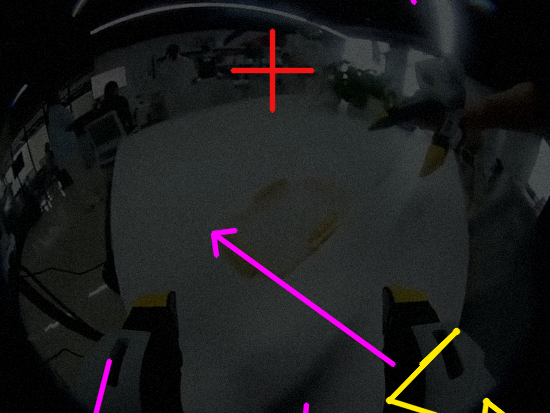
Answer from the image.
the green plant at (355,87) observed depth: 665 mm
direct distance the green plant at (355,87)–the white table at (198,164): 768 mm
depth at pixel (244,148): 420 mm
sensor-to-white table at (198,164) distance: 372 mm
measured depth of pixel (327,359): 124 mm
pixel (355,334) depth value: 140 mm
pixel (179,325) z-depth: 141 mm
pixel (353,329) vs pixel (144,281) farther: pixel (144,281)
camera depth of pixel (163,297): 85 mm
